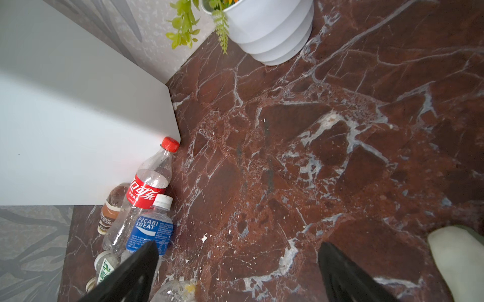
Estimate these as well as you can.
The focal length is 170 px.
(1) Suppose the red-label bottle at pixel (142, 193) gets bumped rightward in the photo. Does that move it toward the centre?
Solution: yes
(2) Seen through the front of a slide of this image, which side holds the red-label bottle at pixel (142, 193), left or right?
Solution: left
